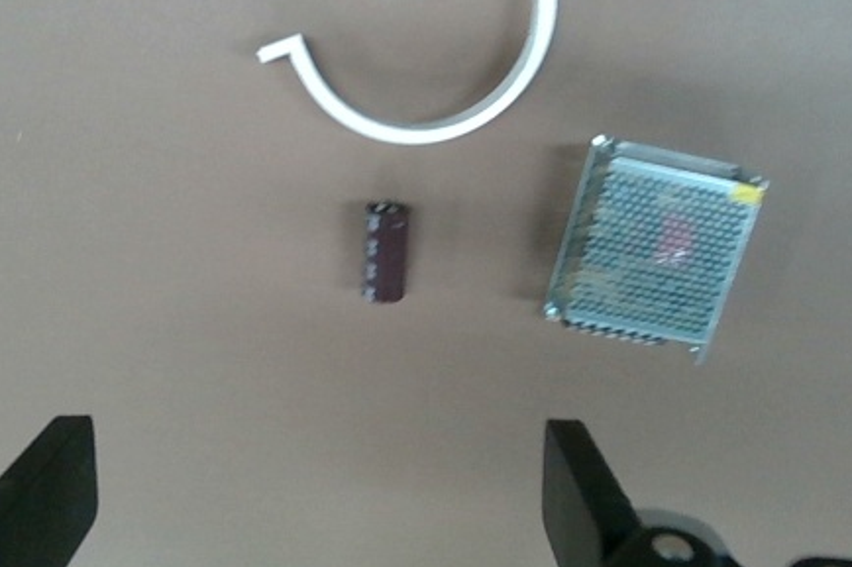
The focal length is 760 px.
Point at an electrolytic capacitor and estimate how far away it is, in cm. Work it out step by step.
Position in the image: (385, 214)
Edges: (385, 301), (388, 201)
Apparent size = √((388 − 385)² + (301 − 201)²) = 100 px
Physical size ≈ 6.6 cm
Distance from the camera = focal length × physical size ÷ apparent size = 760 × 6.6 ÷ 100 = 50.2 cm
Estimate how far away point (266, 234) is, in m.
0.511
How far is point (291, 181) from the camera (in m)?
0.502
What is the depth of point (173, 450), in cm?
55.2
